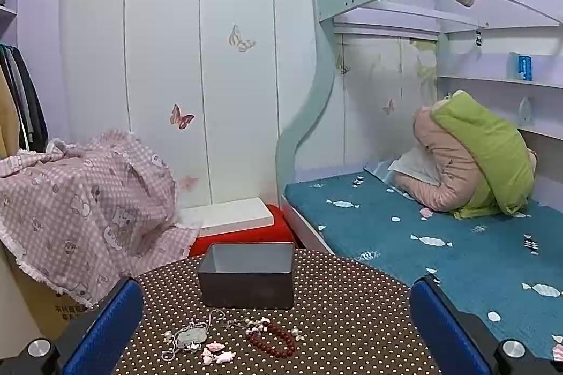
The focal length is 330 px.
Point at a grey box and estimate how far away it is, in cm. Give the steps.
Position in the image: (246, 275)
Opposite edges: (197, 276), (293, 276)
Size in pixels = 293 - 197 = 96 px
Actual size ≈ 14.3 cm
Distance from the camera = focal length × actual size / size in pixels = 330 × 14.3 / 96 = 49.2 cm
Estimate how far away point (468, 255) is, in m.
1.04
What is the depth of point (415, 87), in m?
1.94
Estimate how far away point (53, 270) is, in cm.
91.6
